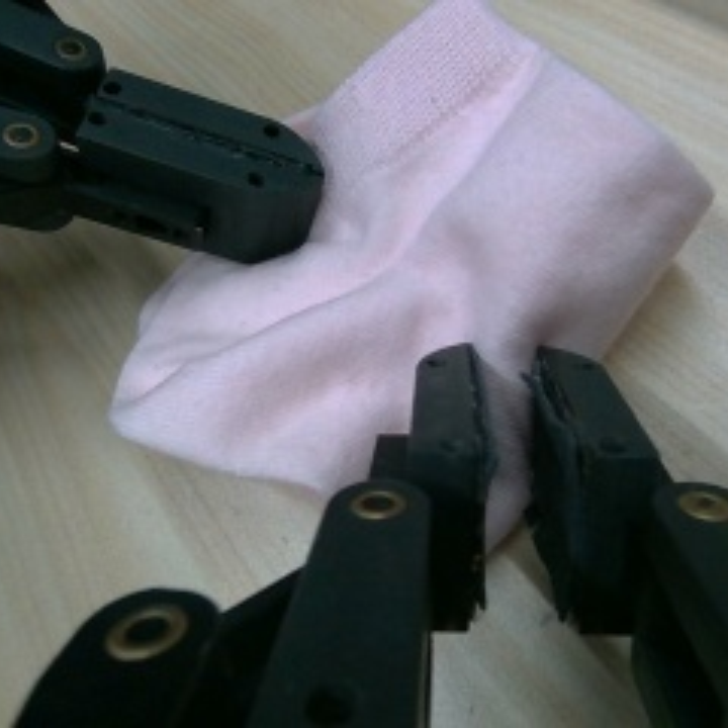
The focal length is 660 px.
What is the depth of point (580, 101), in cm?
8.8
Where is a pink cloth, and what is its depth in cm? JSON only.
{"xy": [514, 207], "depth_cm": 8.9}
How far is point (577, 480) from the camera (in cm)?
7.2
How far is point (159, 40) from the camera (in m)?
0.192
